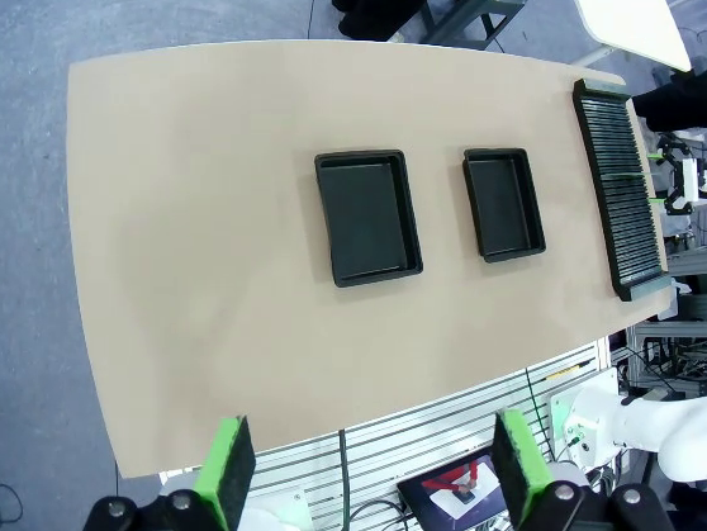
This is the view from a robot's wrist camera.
Prompt: how far away is the tan flat tabletop at (x=221, y=224) from the camera in this shot
No need to be exact.
Response: It's 0.60 m away.

Prompt: In terms of distance from the camera, does point (x=534, y=12) exceed point (x=155, y=14)? (yes/no)
Response: yes

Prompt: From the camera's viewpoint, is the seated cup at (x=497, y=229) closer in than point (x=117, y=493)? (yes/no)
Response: I'd need a view that shows the seated cup, and this one doesn't.

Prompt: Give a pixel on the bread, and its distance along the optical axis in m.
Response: I don't see the bread anywhere in the frame.

